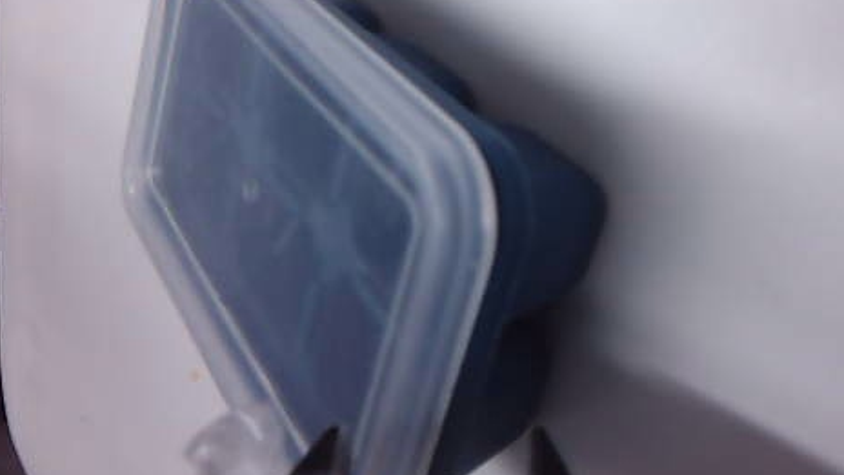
Measured from the camera, the lid at (284,210) is 0.140 metres away.
The lid at (284,210) is positioned to the gripper's left.
